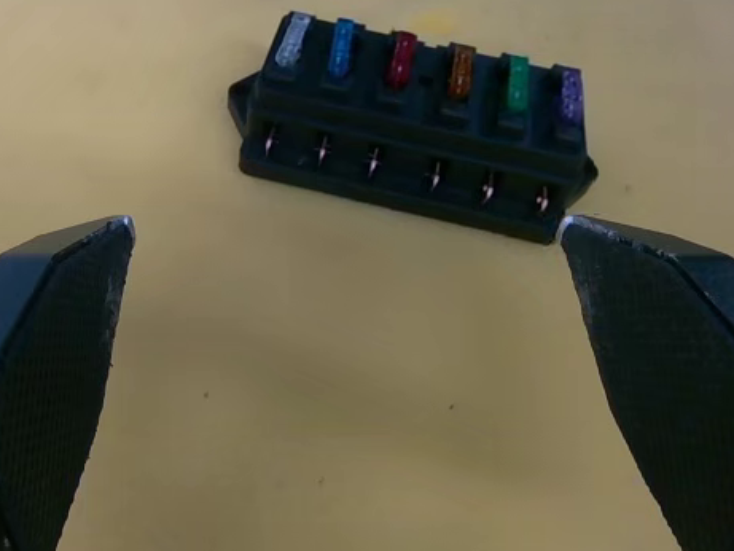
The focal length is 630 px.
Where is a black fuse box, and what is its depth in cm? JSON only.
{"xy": [484, 158], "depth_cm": 16.3}
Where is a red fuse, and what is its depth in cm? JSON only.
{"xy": [400, 69], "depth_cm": 16.5}
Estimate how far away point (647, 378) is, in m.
0.079
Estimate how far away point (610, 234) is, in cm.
8.8
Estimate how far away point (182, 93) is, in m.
0.190
